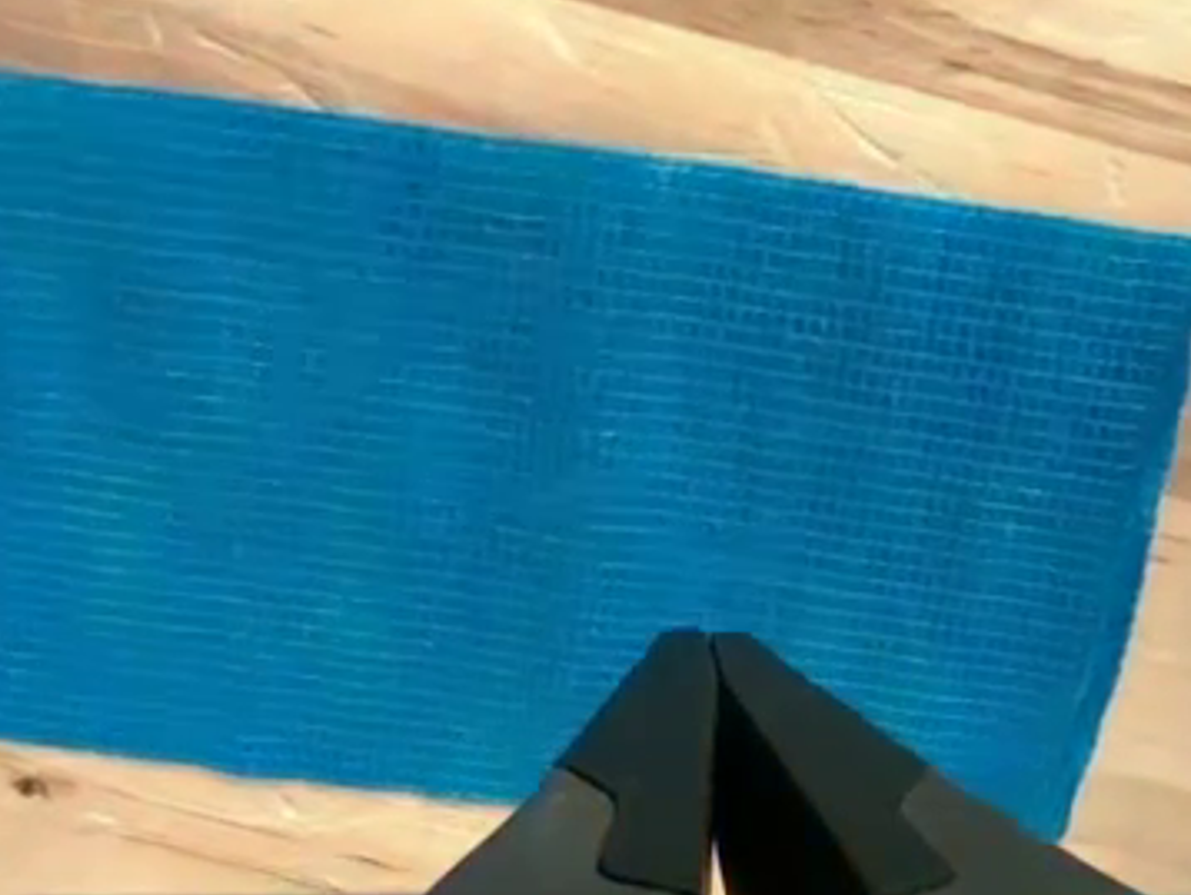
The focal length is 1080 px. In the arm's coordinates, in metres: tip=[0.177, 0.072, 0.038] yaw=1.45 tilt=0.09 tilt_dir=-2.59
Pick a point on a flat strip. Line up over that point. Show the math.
Flat strip: at (660, 567)
Going straight down, the gripper lands at: (702, 522)
Error right in the picture ≈ -0.005 m
Error up in the picture ≈ -0.007 m
Picture right, in the arm's axes = (cos(yaw), sin(yaw)) = (cos(1.45), sin(1.45)) = (0.121, 0.993)
Picture up, in the arm's axes = (-sin(yaw), cos(yaw)) = (-0.993, 0.121)
Move = error right · picture right + error up · picture up = -0.005 · (0.121, 0.993) + (-0.007) · (-0.993, 0.121) = (0.006, -0.006) m
Goal = tip + move = (0.177, 0.072) + (0.006, -0.006) = (0.183, 0.066) m
Distance to move = √(0.006² + (-0.006)²) = 0.008 m
Already lined up (within 0.02 m)? 0.008 < 0.02, so yes
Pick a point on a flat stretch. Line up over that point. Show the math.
Flat stretch: at (294, 457)
Going straight down, the gripper lands at: (702, 522)
Error right in the picture ≈ -0.059 m
Error up in the picture ≈ 0.009 m
Picture right, in the arm's axes = (cos(yaw), sin(yaw)) = (cos(1.45), sin(1.45)) = (0.121, 0.993)
Picture up, in the arm's axes = (-sin(yaw), cos(yaw)) = (-0.993, 0.121)
Move = error right · picture right + error up · picture up = -0.059 · (0.121, 0.993) + 0.009 · (-0.993, 0.121) = (-0.016, -0.057) m
Goal = tip + move = (0.177, 0.072) + (-0.016, -0.057) = (0.161, 0.015) m
Distance to move = √((-0.016)² + (-0.057)²) = 0.059 m
Already lined up (within 0.02 m)? 0.059 ≥ 0.02, so no
